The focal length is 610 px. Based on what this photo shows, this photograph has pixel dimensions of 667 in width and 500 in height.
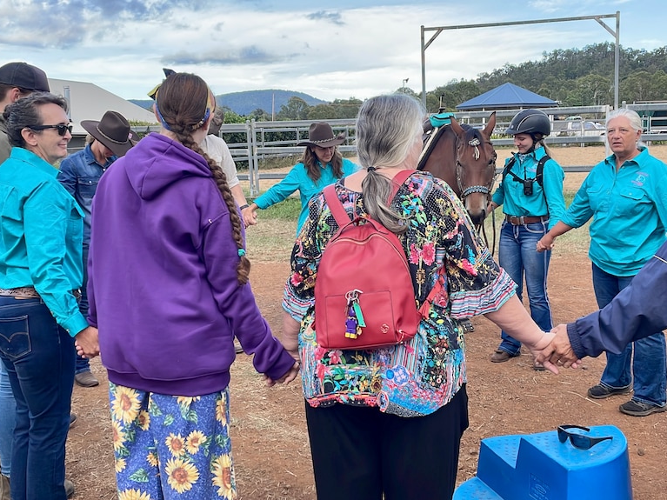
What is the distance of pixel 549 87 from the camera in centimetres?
6880

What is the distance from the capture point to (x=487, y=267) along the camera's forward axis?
212cm

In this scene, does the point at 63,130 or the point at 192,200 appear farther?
the point at 63,130

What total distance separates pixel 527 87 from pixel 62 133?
251ft

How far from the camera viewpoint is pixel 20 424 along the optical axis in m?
2.79

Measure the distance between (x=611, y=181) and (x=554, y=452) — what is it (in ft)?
8.15

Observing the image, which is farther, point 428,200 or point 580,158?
point 580,158

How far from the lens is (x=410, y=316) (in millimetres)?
1917

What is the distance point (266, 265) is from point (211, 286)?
6.95 m

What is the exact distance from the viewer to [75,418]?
169 inches

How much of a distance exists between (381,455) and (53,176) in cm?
187

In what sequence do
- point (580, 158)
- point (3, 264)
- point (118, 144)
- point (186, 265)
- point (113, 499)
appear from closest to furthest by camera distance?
point (186, 265) → point (3, 264) → point (113, 499) → point (118, 144) → point (580, 158)

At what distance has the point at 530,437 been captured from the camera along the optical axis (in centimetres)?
265

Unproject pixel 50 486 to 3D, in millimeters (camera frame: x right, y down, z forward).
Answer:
(-1284, 1074, 2757)

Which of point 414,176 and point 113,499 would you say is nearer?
point 414,176

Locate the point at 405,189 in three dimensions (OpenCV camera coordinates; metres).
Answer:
(0.24, -0.20, 2.03)

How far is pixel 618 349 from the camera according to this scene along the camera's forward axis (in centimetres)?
205

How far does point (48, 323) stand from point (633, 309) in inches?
89.9

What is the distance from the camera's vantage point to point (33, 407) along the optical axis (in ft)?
8.77

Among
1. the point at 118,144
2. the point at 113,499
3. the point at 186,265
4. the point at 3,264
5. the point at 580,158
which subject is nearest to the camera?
the point at 186,265

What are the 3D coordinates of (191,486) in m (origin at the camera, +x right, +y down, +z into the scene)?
(-0.47, 0.79, 2.04)

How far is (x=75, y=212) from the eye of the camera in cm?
279

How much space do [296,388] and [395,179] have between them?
3.16 m
